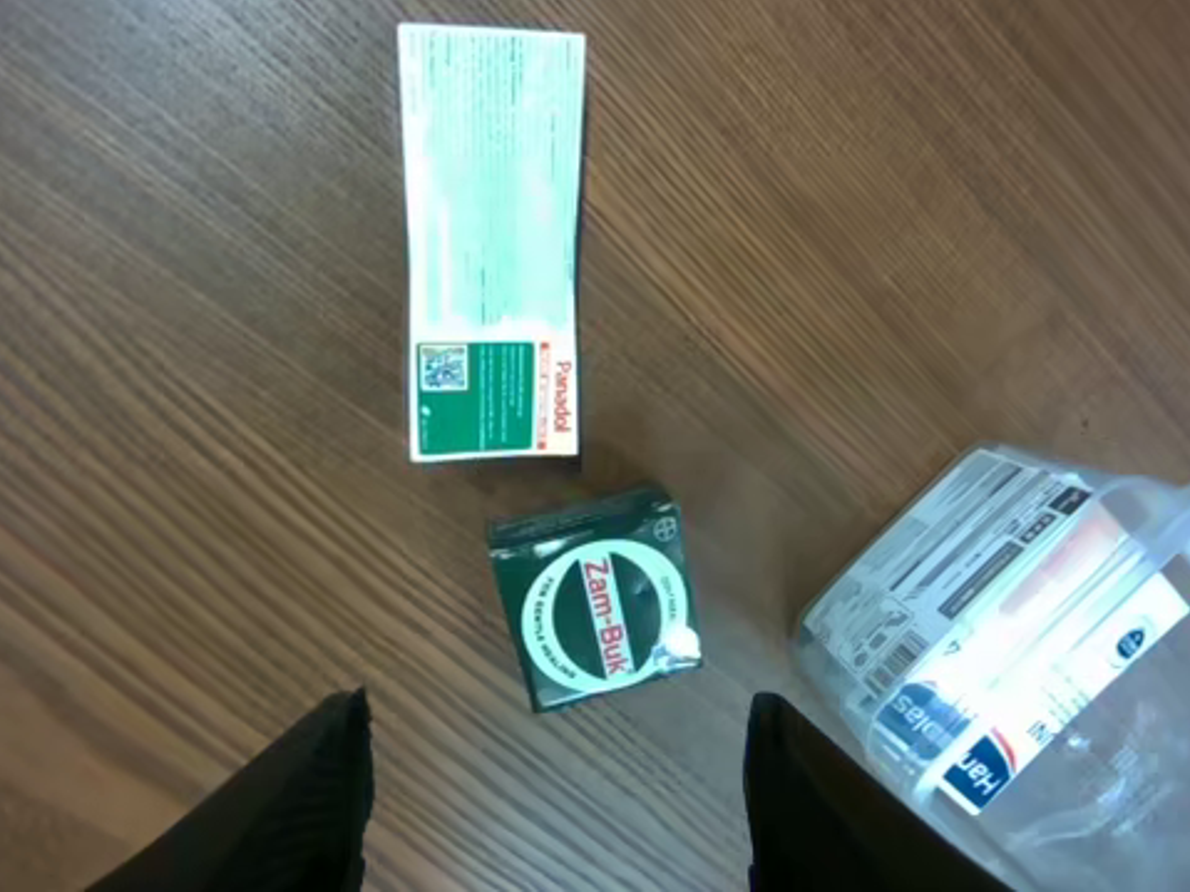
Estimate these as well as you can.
<question>Does the small dark green Zam-Buk box at pixel [592, 577] measure wider than 6 in across?</question>
<answer>No</answer>
<question>What's the camera's distance to the green-and-white box at pixel [493, 80]? A rough figure will do.</question>
<answer>About 9 in.</answer>
<question>The small dark green Zam-Buk box at pixel [592, 577] — depth? A rough figure will do.</question>
<answer>Somewhere near 10 in.</answer>
<question>How far is the small dark green Zam-Buk box at pixel [592, 577] from the green-and-white box at pixel [493, 80]? A rough figure will do.</question>
<answer>Roughly 6 in.</answer>
